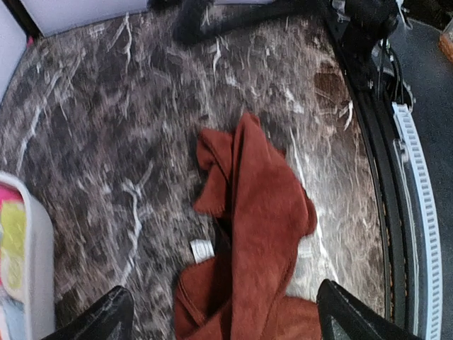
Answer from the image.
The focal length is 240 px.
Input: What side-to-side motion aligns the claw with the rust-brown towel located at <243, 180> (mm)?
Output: 21 millimetres right
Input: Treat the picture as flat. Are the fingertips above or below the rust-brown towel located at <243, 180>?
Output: below
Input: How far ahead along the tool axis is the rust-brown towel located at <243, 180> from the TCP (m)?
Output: 0.172 metres
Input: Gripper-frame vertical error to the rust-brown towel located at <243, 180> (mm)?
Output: 28 millimetres down
